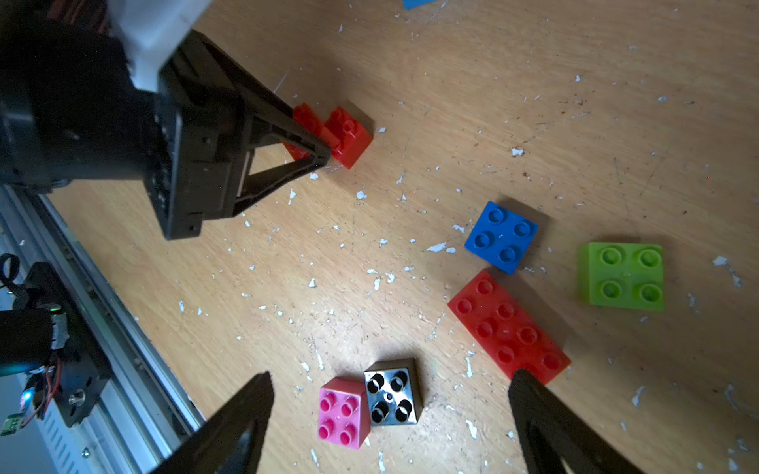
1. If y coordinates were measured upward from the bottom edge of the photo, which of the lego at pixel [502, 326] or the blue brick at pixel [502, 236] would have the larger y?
the blue brick
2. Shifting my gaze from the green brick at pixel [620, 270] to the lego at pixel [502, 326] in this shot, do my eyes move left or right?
left
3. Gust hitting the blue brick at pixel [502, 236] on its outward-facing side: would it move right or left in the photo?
left
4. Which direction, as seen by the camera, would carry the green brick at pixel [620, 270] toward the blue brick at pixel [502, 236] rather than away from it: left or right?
left
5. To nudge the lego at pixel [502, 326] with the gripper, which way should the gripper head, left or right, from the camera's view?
right
